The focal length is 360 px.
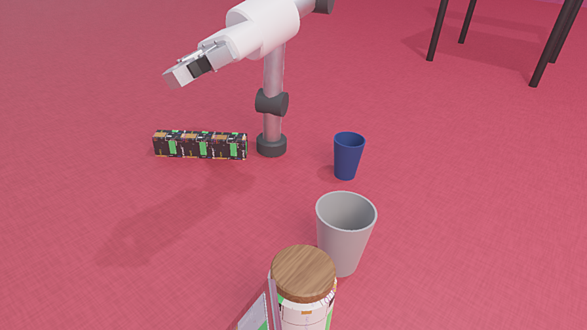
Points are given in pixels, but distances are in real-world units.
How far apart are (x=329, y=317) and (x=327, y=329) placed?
0.03 meters

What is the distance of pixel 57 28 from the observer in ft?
5.28

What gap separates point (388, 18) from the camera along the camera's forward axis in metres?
2.10

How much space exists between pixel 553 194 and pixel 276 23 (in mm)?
674

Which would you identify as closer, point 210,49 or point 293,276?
point 293,276

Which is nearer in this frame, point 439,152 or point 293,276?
point 293,276

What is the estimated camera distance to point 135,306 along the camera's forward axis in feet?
1.62

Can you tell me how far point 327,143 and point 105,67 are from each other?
2.806ft

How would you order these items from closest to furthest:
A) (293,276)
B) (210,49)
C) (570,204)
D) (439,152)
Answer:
1. (293,276)
2. (210,49)
3. (570,204)
4. (439,152)

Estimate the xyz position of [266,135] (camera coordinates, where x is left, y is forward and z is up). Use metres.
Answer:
(0.060, 0.802, 0.065)

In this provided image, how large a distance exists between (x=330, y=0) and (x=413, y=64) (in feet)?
3.22

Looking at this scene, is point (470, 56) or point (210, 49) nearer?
point (210, 49)

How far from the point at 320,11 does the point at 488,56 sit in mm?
1308

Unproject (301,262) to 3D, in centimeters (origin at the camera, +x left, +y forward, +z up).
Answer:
(-0.9, 38.2, -10.3)

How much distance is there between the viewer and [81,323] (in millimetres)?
470

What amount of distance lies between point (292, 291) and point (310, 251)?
0.182ft

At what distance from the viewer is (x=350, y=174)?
2.446ft

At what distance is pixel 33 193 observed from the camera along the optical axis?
0.68 m

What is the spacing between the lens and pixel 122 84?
1121mm

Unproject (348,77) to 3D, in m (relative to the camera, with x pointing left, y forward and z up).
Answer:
(-0.191, 1.264, 0.306)

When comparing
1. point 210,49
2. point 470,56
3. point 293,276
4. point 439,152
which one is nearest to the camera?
point 293,276

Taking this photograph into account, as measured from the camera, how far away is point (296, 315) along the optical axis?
0.36 meters

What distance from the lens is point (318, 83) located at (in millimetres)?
1204
